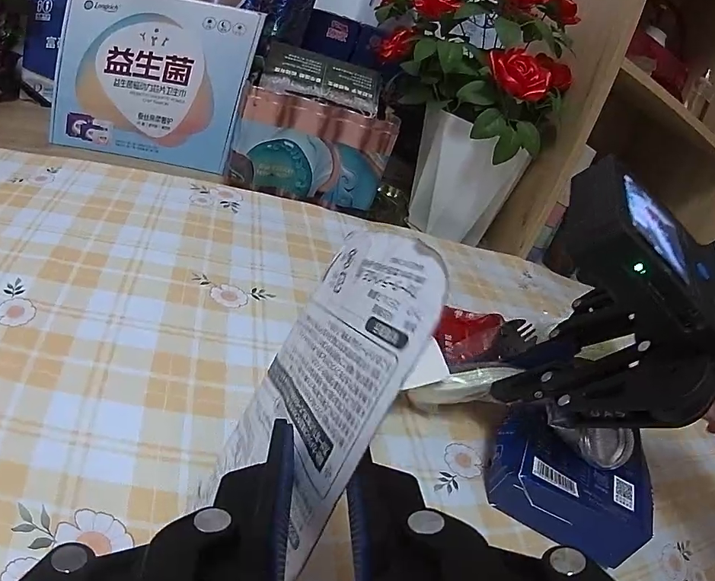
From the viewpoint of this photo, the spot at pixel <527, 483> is 26 centimetres away.
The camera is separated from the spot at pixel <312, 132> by 55 centimetres.
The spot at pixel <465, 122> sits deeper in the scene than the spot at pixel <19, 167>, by 17 centimetres.
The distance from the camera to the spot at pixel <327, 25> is 70 centimetres.
